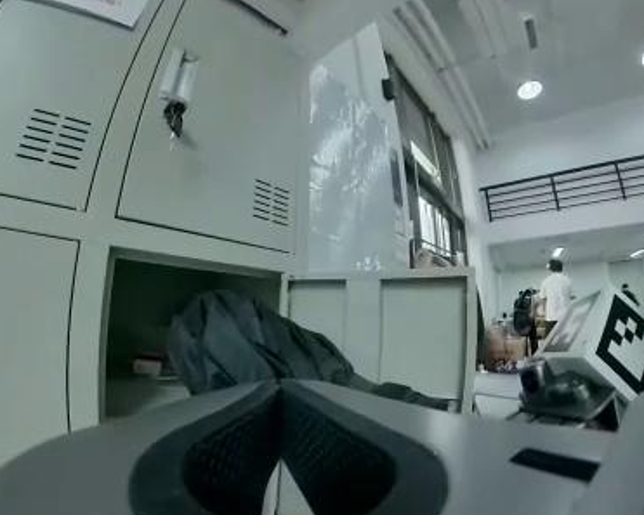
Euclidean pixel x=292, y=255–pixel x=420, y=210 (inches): 121
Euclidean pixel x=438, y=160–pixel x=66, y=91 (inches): 194
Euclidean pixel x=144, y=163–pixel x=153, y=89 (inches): 4
